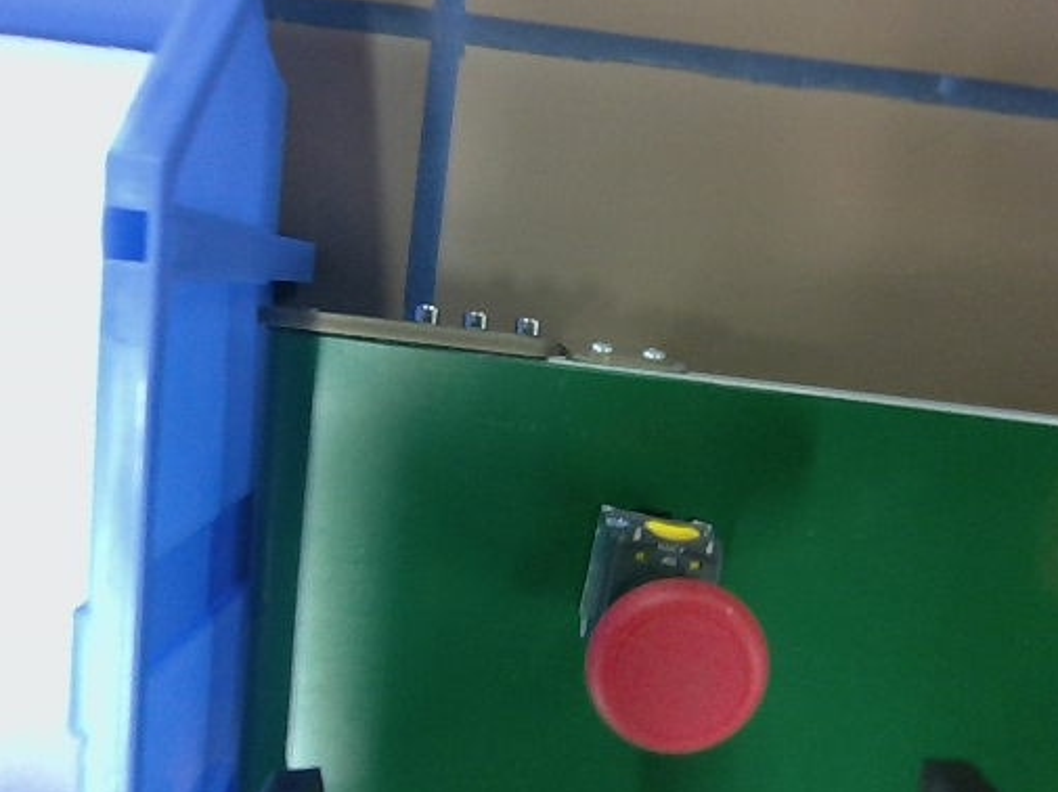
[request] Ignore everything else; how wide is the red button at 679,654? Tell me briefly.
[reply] Measured across, the red button at 679,654 comes to 4.2 centimetres.
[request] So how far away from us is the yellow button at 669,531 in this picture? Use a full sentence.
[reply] The photo places the yellow button at 669,531 at a depth of 26.3 centimetres.
